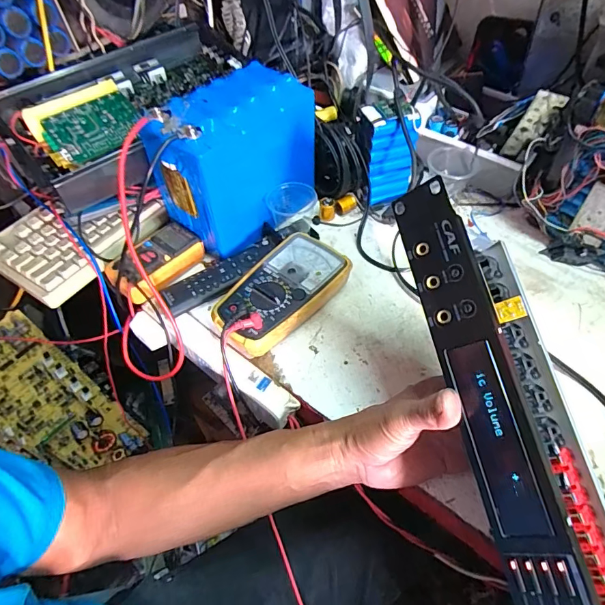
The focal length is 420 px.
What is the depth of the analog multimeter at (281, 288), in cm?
49.1
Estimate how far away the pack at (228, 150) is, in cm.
53.2
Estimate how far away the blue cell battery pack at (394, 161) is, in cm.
57.8
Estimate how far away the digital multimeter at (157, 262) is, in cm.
53.0
